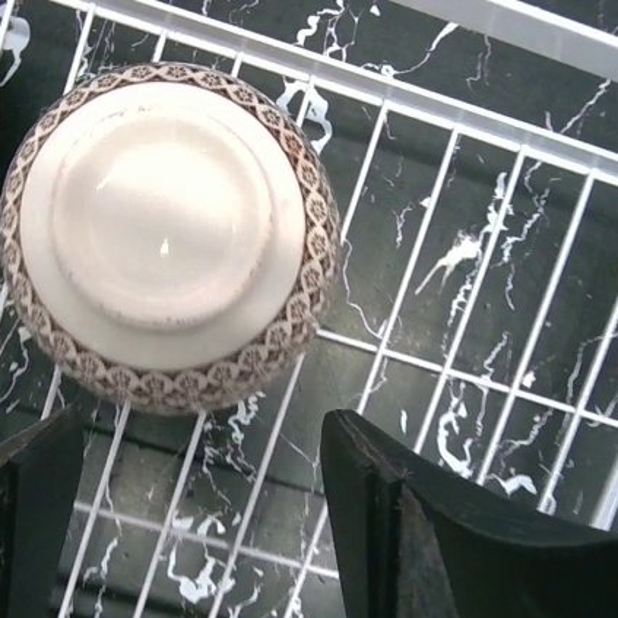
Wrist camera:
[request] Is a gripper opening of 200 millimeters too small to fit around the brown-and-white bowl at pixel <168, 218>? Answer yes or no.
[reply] No.
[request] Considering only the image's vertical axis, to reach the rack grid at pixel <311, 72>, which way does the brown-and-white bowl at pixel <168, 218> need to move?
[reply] Up.
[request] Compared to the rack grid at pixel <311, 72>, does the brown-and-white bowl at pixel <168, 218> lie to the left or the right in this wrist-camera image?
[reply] Left.
